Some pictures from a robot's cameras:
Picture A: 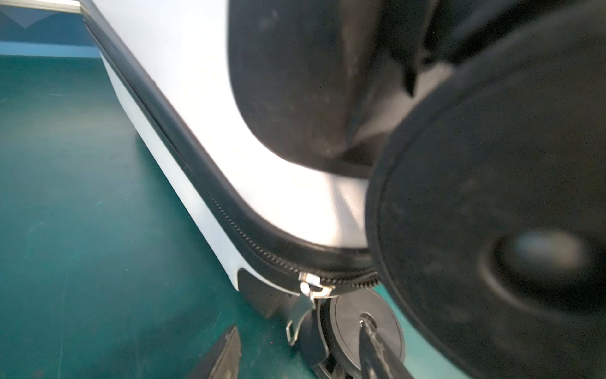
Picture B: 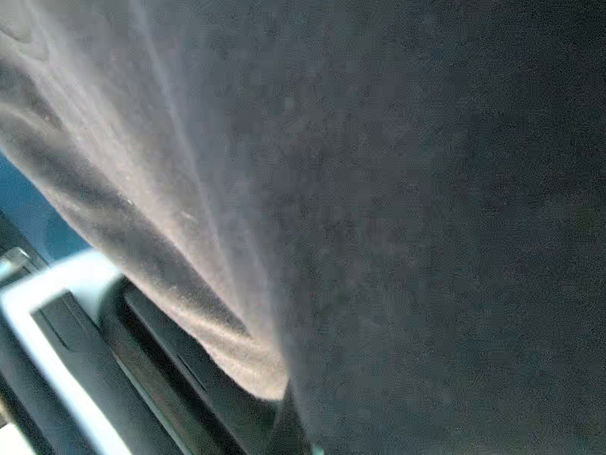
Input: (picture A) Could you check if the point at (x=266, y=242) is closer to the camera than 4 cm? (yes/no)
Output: no
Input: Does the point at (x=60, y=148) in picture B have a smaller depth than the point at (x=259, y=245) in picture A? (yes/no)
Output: no
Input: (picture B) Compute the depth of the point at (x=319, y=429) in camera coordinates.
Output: 6.4 cm
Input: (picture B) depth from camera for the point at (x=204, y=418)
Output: 18.3 cm
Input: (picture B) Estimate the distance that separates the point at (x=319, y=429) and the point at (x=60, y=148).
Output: 13.1 cm
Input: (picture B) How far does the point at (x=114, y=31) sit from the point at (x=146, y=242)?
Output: 6.9 cm
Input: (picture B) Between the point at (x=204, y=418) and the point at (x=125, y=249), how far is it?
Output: 13.6 cm
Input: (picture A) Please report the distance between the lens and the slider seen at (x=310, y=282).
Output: 7.7 cm
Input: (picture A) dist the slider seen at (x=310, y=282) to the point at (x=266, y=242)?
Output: 2.1 cm
